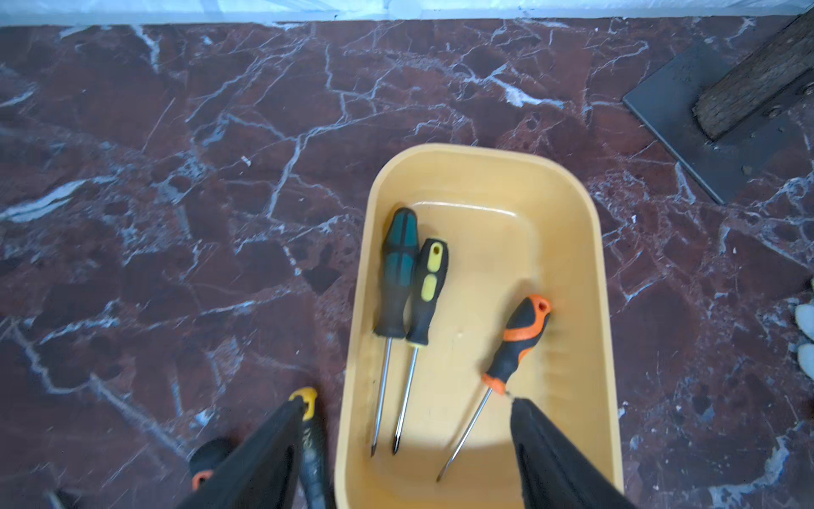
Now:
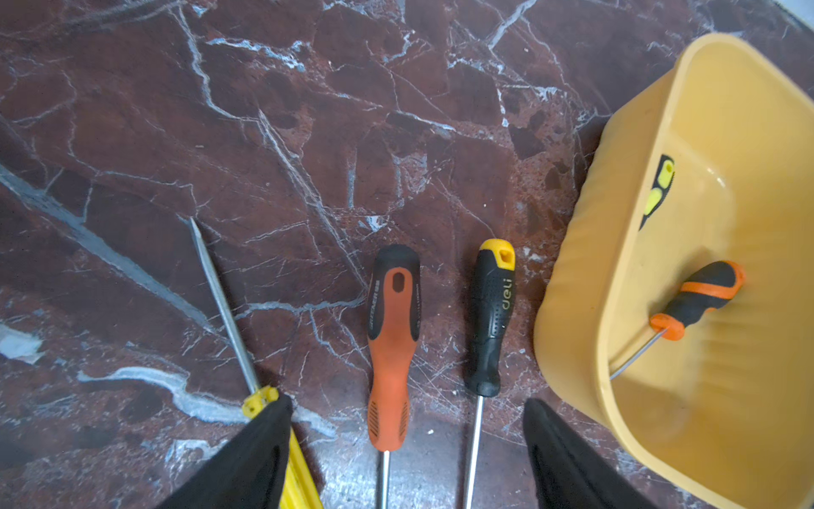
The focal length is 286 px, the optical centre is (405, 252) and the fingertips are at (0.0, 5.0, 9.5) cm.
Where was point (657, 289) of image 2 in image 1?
[482, 344]
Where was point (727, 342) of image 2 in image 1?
[557, 374]
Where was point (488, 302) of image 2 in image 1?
[297, 452]
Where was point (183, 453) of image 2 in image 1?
out of view
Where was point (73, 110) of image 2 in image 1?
out of view
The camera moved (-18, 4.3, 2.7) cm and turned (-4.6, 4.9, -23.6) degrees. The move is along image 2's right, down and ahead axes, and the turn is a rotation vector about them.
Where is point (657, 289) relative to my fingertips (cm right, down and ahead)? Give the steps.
Match in image 1: (482, 344)
Lens distortion: small
Without the rotation = (482, 344) rotated by (4.6, -4.9, 23.6) degrees = (419, 336)
Shift in x = 419 − 657 = -238 px
Pixels from centre = 419 − 405 = 14 px
Depth = (focal length × move right − pixels from centre × move ahead) / shift = (286 × (-18) − 14 × 2.7) / (-238) = (-5148 − 37.8) / (-238) = -5185.8 / (-238) = 21.8 cm
Right of the camera ≈ 19.3 cm
Down from the camera ≈ 2.6 cm
From the fingertips = (right, down, depth) − fingertips = (19.3, 2.6, 21.8) − (0.0, 5.0, 9.5) = (19.3, -2.4, 12.3) cm
Would the fingertips close on that exact spot? no
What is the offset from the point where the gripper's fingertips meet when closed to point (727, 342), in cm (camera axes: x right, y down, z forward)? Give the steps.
Match in image 1: (557, 374)
Lens distortion: small
Without the rotation = (557, 374) rotated by (4.6, -4.9, 23.6) degrees = (471, 387)
Shift in x = 471 − 727 = -256 px
Pixels from centre = 471 − 405 = 66 px
Depth = (focal length × move right − pixels from centre × move ahead) / shift = (286 × (-18) − 66 × 2.7) / (-256) = (-5148 − 178.2) / (-256) = -5326.2 / (-256) = 20.8 cm
Right of the camera ≈ 23.5 cm
Down from the camera ≈ 6.2 cm
From the fingertips = (right, down, depth) − fingertips = (23.5, 6.2, 20.8) − (0.0, 5.0, 9.5) = (23.5, 1.2, 11.3) cm
Would the fingertips close on that exact spot? no
